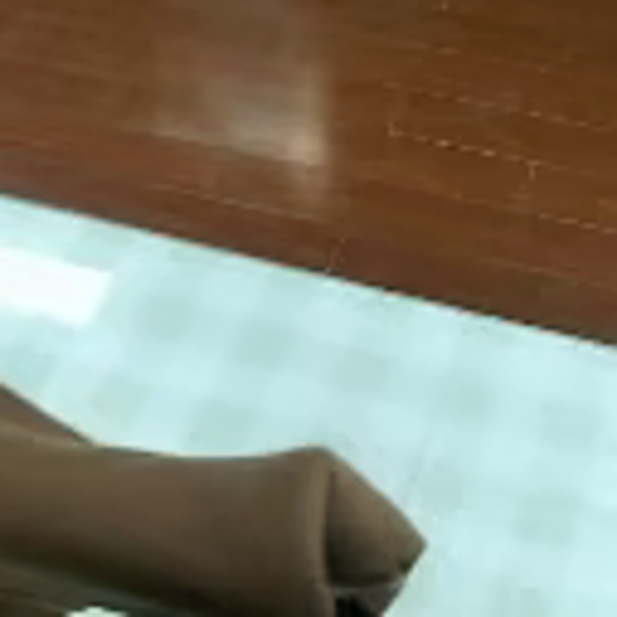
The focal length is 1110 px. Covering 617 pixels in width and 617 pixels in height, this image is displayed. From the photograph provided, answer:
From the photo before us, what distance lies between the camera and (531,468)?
757mm

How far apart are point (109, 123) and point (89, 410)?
338 millimetres

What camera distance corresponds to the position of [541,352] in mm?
820

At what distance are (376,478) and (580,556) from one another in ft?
0.475

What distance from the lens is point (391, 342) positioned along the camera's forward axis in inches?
32.67

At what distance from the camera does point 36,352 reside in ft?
2.749

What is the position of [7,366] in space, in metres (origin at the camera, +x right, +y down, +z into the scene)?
(-0.224, 0.044, 0.830)

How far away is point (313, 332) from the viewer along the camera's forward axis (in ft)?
2.753

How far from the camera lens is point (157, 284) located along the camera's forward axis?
87.5 centimetres

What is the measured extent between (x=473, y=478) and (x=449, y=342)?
0.117 metres

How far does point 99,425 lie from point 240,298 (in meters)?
0.150

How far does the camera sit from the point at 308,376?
2.670 feet

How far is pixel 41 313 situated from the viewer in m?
0.862

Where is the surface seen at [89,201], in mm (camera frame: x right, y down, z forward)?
(-188, -91, 974)

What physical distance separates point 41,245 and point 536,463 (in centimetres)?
43.0

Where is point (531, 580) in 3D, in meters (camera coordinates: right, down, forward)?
(0.144, 0.175, 0.705)

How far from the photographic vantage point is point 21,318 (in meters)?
0.859

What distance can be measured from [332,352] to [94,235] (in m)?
0.228
